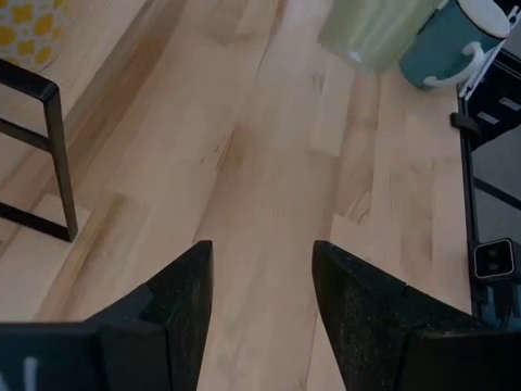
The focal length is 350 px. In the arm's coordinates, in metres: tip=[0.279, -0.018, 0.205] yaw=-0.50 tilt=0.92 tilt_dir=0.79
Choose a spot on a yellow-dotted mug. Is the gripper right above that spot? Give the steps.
Yellow-dotted mug: pixel (11, 27)
Where the gripper would land: (161, 348)
Offset right in the image: about -0.109 m
Offset up in the image: about 0.110 m
Image right, in the arm's axes = (cos(yaw), sin(yaw)) = (cos(-0.50), sin(-0.50)) = (0.878, -0.479)
Image up, in the arm's axes = (-sin(yaw), cos(yaw)) = (0.479, 0.878)
Move = offset right * image right + offset up * image up = -0.109 * (0.878, -0.479) + 0.110 * (0.479, 0.878) = (-0.043, 0.149) m
Target = tip + move = (0.279, -0.018) + (-0.043, 0.149) = (0.236, 0.131) m
Distance to move = sqrt((-0.043)^2 + 0.149^2) = 0.155 m
Lined up (within 0.02 m)? 0.155 >= 0.02, so no
